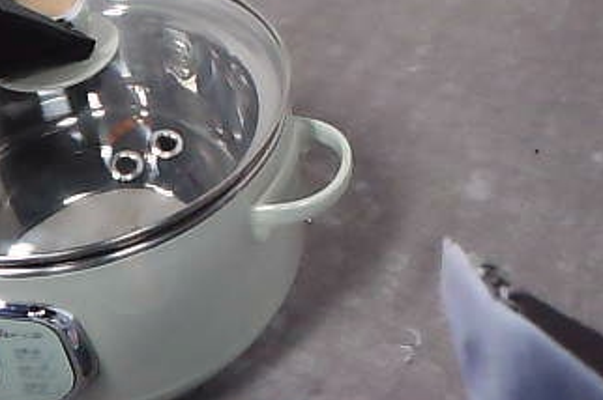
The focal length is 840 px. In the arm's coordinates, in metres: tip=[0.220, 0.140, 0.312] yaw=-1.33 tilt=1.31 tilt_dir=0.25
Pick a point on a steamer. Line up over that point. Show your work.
Steamer: at (156, 314)
Spot straight below the gripper: below the image
Offset right in the image ~ -0.031 m
Offset up in the image ~ 0.165 m
Image right, in the arm's axes = (cos(yaw), sin(yaw)) = (cos(-1.33), sin(-1.33)) = (0.238, -0.971)
Image up, in the arm's axes = (-sin(yaw), cos(yaw)) = (0.971, 0.238)
Move = offset right * image right + offset up * image up = -0.031 * (0.238, -0.971) + 0.165 * (0.971, 0.238) = (0.153, 0.069) m
Target = tip + move = (0.220, 0.140) + (0.153, 0.069) = (0.373, 0.209) m
Length of the move = sqrt(0.153**2 + 0.069**2) = 0.168 m
Lined up before the move (within 0.02 m)? 0.168 >= 0.02, so no
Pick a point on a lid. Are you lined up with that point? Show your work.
Lid: at (171, 90)
Spot straight below the gripper: below the image
Offset right in the image ~ -0.030 m
Offset up in the image ~ 0.340 m
Image right, in the arm's axes = (cos(yaw), sin(yaw)) = (cos(-1.33), sin(-1.33)) = (0.238, -0.971)
Image up, in the arm's axes = (-sin(yaw), cos(yaw)) = (0.971, 0.238)
Move = offset right * image right + offset up * image up = -0.030 * (0.238, -0.971) + 0.340 * (0.971, 0.238) = (0.323, 0.110) m
Target = tip + move = (0.220, 0.140) + (0.323, 0.110) = (0.543, 0.250) m
Length of the move = sqrt(0.323**2 + 0.110**2) = 0.341 m
Lined up (within 0.02 m)? 0.341 >= 0.02, so no
